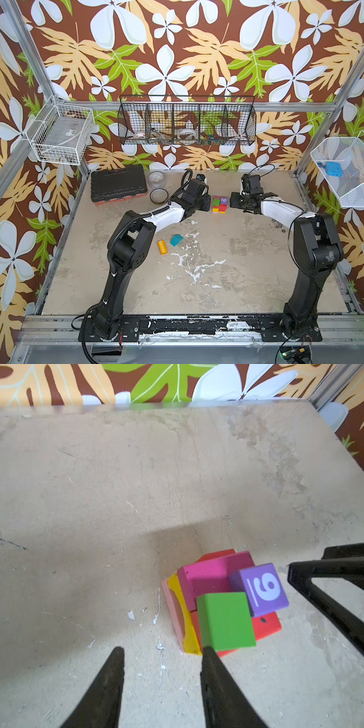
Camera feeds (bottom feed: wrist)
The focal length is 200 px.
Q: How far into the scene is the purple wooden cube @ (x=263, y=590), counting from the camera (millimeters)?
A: 136 mm, roughly.
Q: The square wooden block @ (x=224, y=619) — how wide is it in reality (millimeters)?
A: About 32 mm across.
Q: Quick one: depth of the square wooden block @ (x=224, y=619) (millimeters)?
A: It's 122 mm away.
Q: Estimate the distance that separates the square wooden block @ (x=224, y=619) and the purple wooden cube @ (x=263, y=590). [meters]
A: I get 0.036 m.
